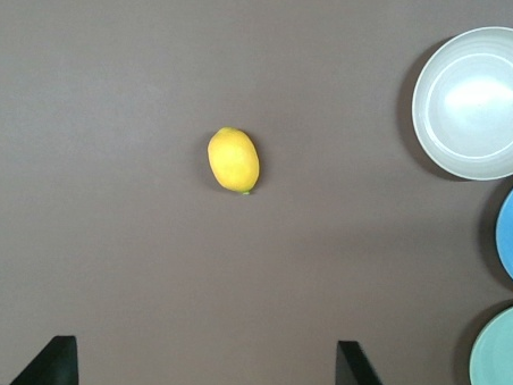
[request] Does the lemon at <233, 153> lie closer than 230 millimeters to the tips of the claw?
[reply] No.
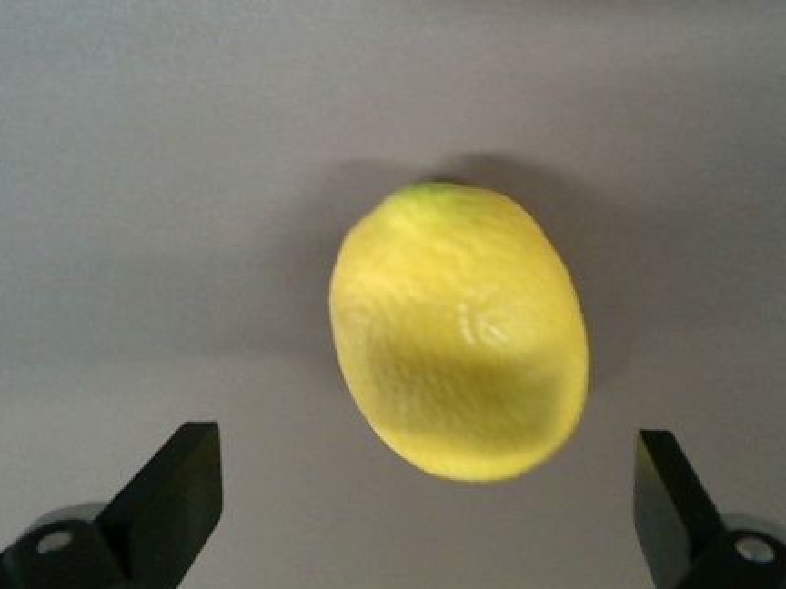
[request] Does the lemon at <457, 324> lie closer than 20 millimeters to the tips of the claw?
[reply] No.
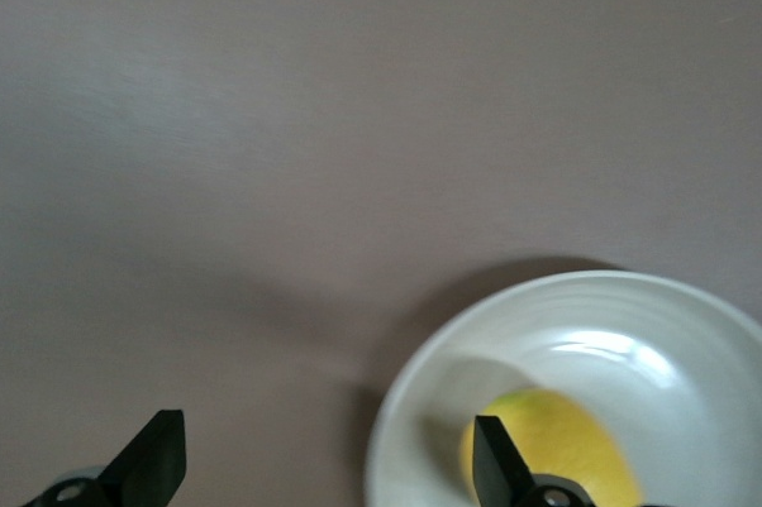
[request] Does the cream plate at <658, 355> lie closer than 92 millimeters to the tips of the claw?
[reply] No.
